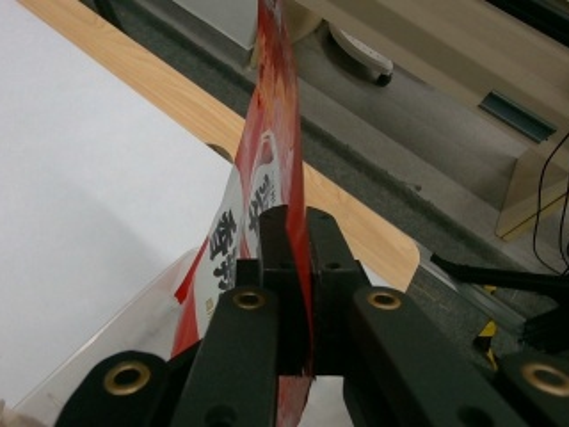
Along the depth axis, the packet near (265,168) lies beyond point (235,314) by 5.9 centimetres.
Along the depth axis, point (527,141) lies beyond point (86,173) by 87.8 centimetres.
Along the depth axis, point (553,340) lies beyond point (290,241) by 106.4 centimetres.
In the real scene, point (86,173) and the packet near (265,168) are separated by 27.3 centimetres, point to point.
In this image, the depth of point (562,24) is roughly 75.8 centimetres.
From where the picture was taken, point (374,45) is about 129.0 centimetres away.
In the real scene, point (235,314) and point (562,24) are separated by 94.6 centimetres, point to point.
